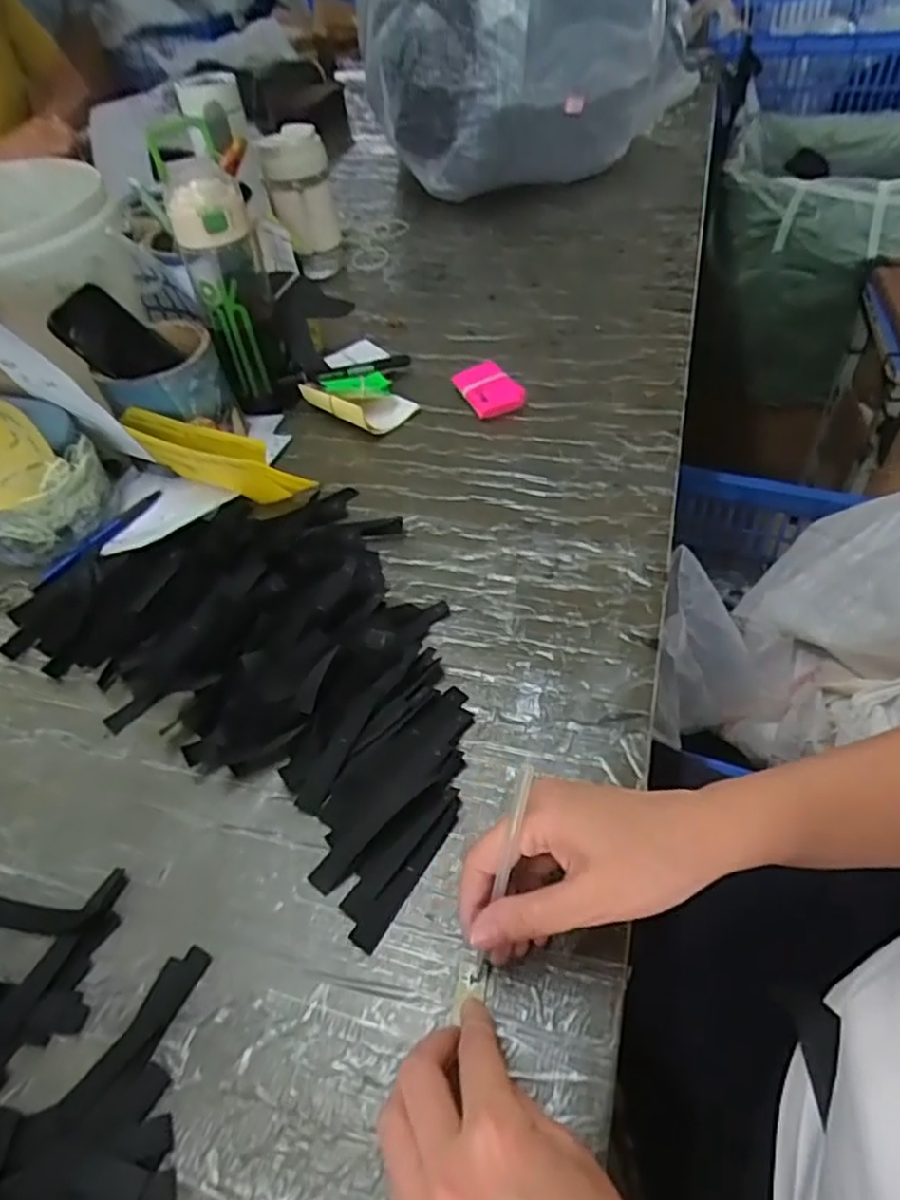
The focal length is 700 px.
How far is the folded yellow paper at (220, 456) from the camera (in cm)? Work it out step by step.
Opposite edges: (121, 422), (317, 490)
True size ≈ 18.1 cm
Size in pixels = √((317 − 121)² + (490 − 422)²) = 207 px
Depth = focal length × true size / size in pixels = 700 × 18.1 / 207 = 61.2 cm
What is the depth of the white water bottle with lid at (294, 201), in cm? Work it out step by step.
Opposite edges: (285, 124), (319, 280)
True size ≈ 20.1 cm
Size in pixels = √((319 − 285)² + (280 − 124)²) = 160 px
Depth = focal length × true size / size in pixels = 700 × 20.1 / 160 = 87.9 cm
